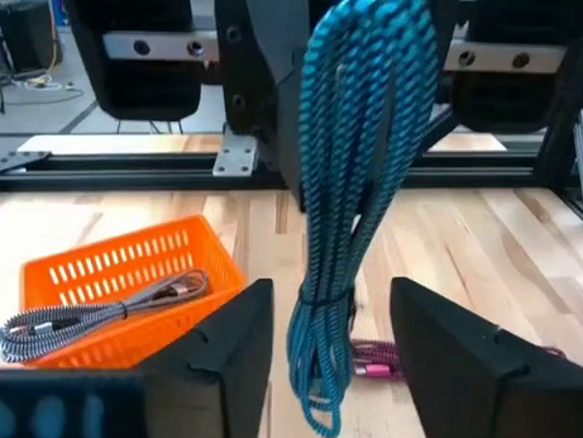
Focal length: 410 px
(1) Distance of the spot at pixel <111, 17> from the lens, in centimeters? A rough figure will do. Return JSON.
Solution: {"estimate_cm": 15}
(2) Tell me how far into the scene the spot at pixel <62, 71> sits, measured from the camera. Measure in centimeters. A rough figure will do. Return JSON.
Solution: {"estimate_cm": 364}
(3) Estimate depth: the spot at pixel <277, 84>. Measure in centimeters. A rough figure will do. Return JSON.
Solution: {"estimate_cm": 12}
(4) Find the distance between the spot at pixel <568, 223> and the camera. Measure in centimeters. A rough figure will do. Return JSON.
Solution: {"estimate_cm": 47}
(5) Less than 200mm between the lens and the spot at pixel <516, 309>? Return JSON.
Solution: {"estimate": false}
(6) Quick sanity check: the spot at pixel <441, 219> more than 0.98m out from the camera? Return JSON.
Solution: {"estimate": false}
